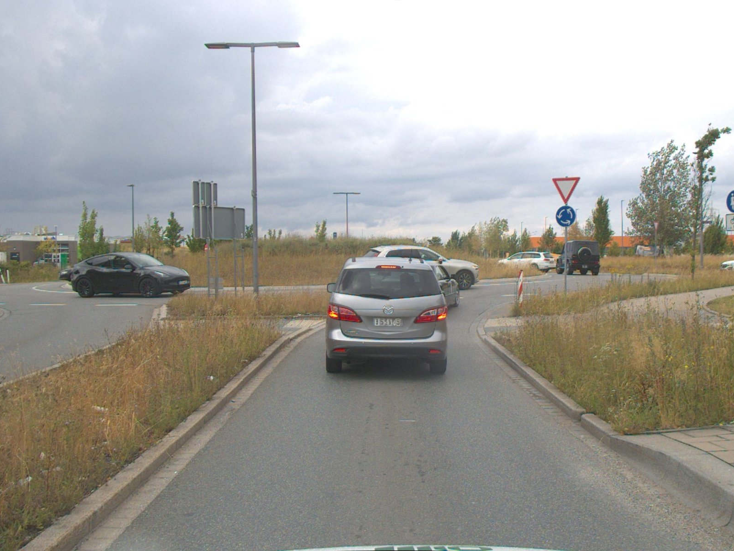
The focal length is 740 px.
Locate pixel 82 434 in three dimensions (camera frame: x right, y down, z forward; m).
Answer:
(-1.97, 1.05, 5.24)

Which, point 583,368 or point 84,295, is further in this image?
point 84,295

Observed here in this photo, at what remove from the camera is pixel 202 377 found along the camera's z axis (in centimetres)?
830

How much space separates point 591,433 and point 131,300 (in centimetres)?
2287

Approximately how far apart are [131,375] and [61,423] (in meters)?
2.21

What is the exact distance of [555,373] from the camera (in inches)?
380

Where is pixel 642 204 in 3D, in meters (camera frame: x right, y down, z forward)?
(25.61, -6.27, 67.87)

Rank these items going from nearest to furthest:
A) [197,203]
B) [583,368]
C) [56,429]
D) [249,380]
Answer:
[56,429]
[583,368]
[249,380]
[197,203]

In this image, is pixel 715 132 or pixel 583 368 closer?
pixel 583 368

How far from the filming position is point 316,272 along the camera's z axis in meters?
34.1

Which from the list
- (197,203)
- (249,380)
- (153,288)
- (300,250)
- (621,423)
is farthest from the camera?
(300,250)

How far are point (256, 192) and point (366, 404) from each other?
13.1 metres

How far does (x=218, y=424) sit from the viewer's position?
7389 millimetres

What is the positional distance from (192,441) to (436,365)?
4.24 metres

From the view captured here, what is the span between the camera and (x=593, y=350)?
8861mm

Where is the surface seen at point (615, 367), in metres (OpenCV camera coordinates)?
(2.81, 0.99, 8.27)

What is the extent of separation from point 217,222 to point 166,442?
16446mm

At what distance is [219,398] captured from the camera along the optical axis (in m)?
8.18

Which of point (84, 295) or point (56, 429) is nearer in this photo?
point (56, 429)

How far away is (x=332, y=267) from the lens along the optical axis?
114 feet

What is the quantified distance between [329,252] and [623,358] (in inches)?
1138

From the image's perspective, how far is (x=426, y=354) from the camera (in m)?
9.91

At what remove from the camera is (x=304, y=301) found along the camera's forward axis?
20.7m
